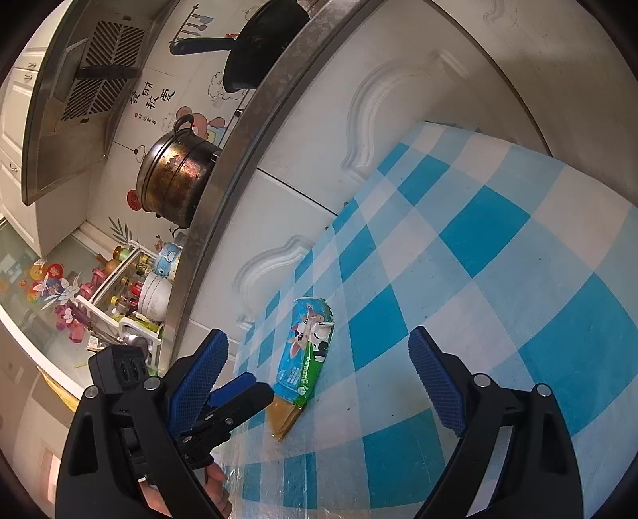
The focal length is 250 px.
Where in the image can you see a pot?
(175, 175)

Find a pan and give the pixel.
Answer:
(259, 43)

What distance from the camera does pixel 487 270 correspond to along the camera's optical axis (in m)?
0.123

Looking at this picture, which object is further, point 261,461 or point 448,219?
point 261,461

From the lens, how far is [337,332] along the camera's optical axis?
23.4cm

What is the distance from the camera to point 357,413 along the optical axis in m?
0.154

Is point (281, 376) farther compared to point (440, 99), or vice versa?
point (440, 99)

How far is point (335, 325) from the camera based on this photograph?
0.244 metres

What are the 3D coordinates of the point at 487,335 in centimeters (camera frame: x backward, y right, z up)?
(-10.5, 8.8, -3.8)

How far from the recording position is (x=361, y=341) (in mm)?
196

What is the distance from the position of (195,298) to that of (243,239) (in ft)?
0.670

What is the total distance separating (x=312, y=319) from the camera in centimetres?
25.6

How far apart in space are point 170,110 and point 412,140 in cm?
90.9

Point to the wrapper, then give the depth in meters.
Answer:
(304, 351), 0.222 meters

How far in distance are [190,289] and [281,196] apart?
27.9cm

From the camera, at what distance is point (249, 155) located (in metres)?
0.323

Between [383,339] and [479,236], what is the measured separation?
0.335 feet

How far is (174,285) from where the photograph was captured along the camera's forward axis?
1.483ft

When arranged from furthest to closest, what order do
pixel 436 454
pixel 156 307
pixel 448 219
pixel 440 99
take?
pixel 156 307, pixel 440 99, pixel 448 219, pixel 436 454

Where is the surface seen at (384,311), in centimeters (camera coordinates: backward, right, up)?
(-19.0, 5.1, -3.8)
